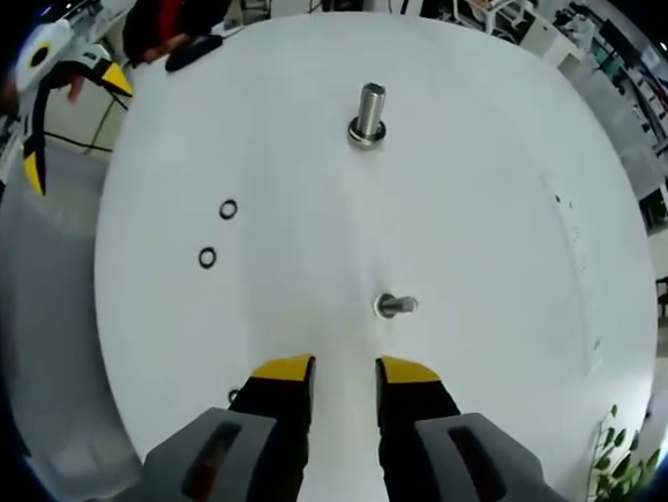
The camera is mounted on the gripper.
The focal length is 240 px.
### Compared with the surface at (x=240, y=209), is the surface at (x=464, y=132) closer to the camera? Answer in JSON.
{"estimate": false}

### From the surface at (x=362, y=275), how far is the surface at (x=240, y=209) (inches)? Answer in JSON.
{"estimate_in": 4.6}

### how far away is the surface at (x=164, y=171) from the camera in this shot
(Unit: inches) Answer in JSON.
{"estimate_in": 8.3}

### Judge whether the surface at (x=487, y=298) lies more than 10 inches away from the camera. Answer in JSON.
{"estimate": false}

